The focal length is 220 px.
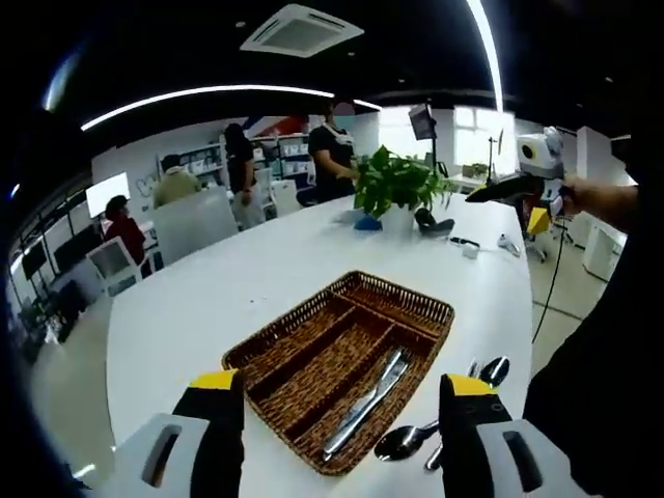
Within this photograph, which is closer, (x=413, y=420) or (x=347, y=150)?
(x=413, y=420)

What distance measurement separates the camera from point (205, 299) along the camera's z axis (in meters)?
0.512

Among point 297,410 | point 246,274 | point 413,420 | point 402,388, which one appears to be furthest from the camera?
point 246,274

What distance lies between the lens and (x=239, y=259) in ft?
2.350

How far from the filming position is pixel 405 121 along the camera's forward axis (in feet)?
15.107

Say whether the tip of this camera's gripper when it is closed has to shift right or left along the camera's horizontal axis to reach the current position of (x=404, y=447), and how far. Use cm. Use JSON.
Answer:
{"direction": "right", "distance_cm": 7.9}

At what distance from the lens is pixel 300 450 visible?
17.6 centimetres

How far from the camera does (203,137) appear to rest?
344.6 centimetres

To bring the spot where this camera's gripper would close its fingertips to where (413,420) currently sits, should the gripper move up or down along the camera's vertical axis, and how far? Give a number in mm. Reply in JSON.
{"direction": "down", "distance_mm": 163}

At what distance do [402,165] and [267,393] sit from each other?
2.523 feet

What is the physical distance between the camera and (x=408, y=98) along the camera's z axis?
421.8 centimetres

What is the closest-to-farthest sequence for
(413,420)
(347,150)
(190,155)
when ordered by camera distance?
1. (413,420)
2. (347,150)
3. (190,155)

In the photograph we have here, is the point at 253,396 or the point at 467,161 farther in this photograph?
the point at 467,161

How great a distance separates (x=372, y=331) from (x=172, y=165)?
2283 mm

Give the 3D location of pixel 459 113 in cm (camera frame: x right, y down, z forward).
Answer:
(270.6, -364.6, 367.3)

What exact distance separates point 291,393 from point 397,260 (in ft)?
1.584

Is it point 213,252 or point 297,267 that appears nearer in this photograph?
point 297,267

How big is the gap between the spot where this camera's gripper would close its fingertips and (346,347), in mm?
261

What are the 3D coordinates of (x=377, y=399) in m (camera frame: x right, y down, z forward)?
(0.047, 0.187, 0.269)

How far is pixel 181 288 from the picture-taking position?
56.2 centimetres

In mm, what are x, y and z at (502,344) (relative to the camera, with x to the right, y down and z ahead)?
(312, 151, 330)

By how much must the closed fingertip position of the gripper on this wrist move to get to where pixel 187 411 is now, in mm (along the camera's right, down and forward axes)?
(-60, 7, -68)

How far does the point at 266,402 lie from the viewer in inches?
10.69

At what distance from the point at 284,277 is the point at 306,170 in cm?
551.2

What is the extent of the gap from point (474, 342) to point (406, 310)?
0.530ft

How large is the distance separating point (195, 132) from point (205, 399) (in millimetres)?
5414

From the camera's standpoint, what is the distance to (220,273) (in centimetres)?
63.7
